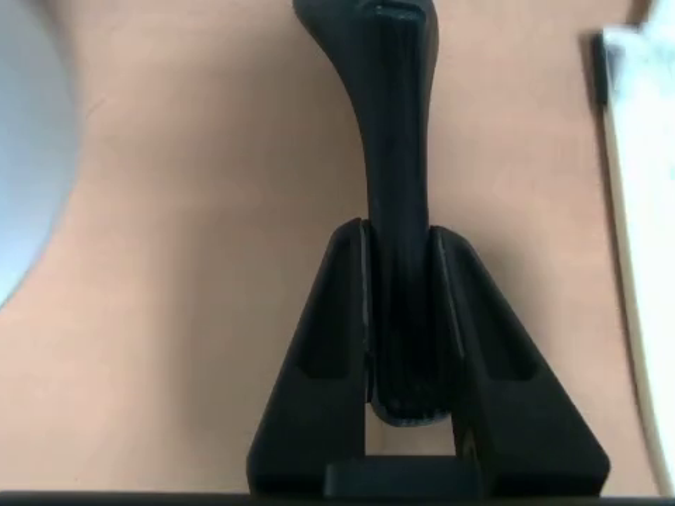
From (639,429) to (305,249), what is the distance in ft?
0.423

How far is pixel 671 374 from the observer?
0.144 m

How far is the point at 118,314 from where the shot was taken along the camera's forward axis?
16.1cm

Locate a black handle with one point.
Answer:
[388, 85]

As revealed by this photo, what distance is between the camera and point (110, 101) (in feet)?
0.571

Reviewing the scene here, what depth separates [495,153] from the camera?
171mm

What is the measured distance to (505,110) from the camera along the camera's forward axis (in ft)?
0.569

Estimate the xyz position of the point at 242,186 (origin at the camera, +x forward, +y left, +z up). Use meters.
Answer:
(0.173, 0.035, 0.025)

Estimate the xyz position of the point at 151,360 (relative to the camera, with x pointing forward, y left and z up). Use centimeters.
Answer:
(15.6, 6.2, -3.6)

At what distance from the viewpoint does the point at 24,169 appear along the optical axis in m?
0.151

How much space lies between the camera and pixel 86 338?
0.159 m

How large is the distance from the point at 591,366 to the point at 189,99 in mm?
171

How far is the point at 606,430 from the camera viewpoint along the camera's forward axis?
0.145 m

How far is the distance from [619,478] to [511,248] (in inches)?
3.28

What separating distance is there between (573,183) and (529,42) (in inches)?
2.36
